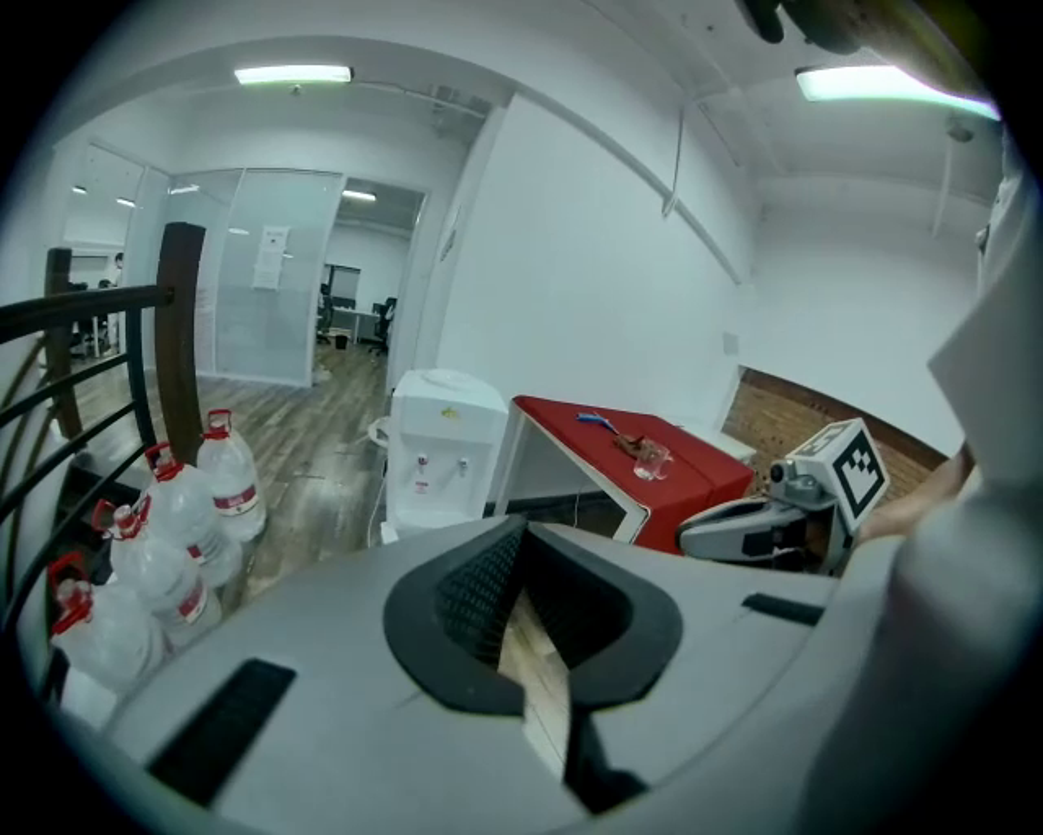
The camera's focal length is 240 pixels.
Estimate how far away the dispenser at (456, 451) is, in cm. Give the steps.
True size ~ 29.4 cm
Endpoints: (388, 451), (499, 451)
Apparent size = 499 - 388 = 111 px
Distance = focal length * true size / apparent size = 240 * 29.4 / 111 = 63.6 cm
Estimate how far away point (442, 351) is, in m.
0.93
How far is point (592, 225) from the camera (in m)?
0.98
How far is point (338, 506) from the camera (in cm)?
107.5
